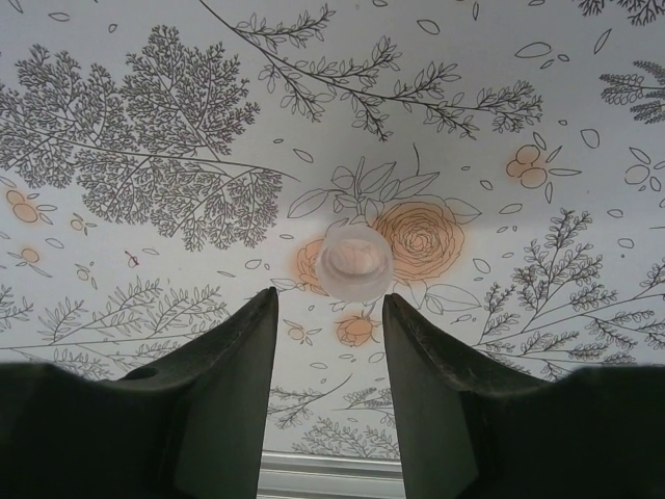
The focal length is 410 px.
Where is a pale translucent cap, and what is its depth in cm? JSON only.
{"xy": [354, 264], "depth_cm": 18.3}
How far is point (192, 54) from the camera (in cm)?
14.8
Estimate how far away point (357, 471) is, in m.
0.26
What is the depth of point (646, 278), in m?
0.17
